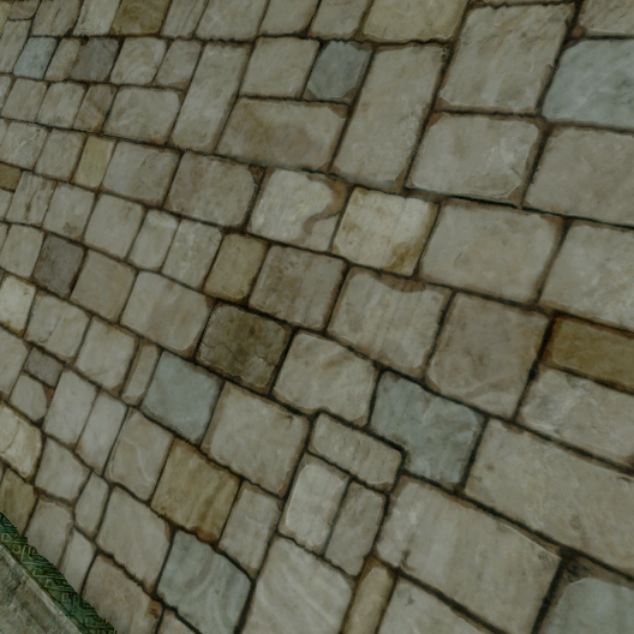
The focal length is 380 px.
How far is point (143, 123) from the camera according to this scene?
2.42 meters

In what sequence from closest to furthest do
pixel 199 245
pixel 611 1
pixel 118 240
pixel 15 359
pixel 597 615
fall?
1. pixel 597 615
2. pixel 611 1
3. pixel 199 245
4. pixel 118 240
5. pixel 15 359

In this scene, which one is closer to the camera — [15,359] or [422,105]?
[422,105]

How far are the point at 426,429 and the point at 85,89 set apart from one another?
3.14m

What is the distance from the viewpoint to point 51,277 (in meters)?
2.56

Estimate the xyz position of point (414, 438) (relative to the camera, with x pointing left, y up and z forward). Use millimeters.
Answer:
(-380, -473, 1473)

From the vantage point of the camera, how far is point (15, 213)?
9.31 feet

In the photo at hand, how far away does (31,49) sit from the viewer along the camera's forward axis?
313cm

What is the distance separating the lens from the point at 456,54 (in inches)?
65.5

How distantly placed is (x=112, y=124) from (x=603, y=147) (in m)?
2.71

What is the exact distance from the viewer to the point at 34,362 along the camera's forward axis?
248 centimetres

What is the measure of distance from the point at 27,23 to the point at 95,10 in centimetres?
87

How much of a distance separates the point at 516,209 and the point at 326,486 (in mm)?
1338

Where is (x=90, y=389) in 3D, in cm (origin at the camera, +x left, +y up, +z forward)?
(130, -42, 223)

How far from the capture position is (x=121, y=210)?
93.4 inches

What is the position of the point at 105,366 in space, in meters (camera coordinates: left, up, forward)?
(1.21, -0.29, 2.21)

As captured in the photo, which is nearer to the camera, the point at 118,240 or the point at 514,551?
the point at 514,551

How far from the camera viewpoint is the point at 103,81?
105 inches

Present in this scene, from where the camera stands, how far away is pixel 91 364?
227 centimetres

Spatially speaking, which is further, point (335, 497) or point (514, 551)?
point (335, 497)

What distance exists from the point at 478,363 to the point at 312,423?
72cm

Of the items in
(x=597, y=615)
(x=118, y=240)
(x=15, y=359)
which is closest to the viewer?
(x=597, y=615)

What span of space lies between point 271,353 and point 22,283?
2048 mm
